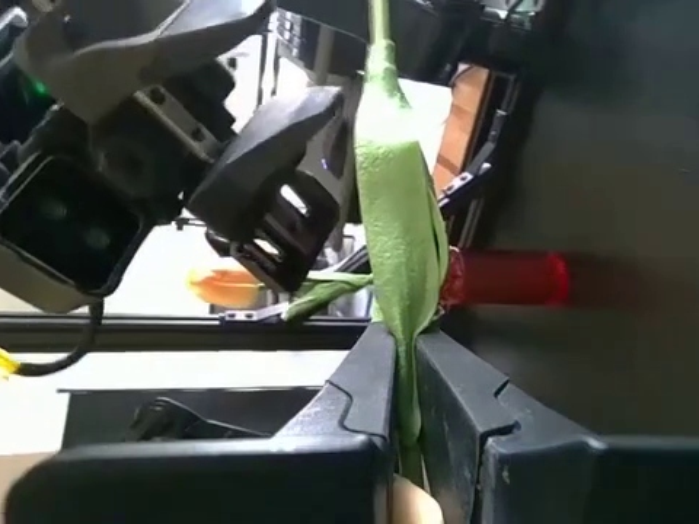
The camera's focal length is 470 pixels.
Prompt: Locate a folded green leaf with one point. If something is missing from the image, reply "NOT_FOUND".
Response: (399,249)

